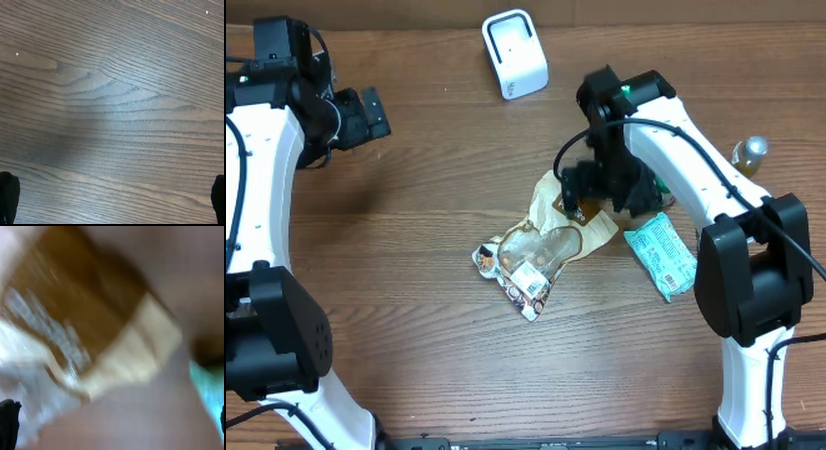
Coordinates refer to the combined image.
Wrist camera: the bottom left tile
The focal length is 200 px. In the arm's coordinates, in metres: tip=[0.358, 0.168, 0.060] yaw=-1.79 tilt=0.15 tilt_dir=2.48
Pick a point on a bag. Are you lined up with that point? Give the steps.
Bag: at (52, 332)
Spot straight below the gripper: (131, 336)
Error right in the picture ≈ -0.060 m
Error up in the picture ≈ 0.000 m
Picture right, in the arm's axes = (cos(yaw), sin(yaw)) = (cos(-1.79), sin(-1.79)) = (-0.217, -0.976)
Picture up, in the arm's axes = (-sin(yaw), cos(yaw)) = (0.976, -0.217)
Move = error right × picture right + error up × picture up = -0.060 × (-0.217, -0.976) + 0.000 × (0.976, -0.217) = (0.013, 0.059) m
Goal = tip + move = (0.358, 0.168) + (0.013, 0.059) = (0.371, 0.227) m
Distance to move = √(0.013² + 0.059²) = 0.060 m
Lined up (within 0.02 m)? 0.060 ≥ 0.02, so no
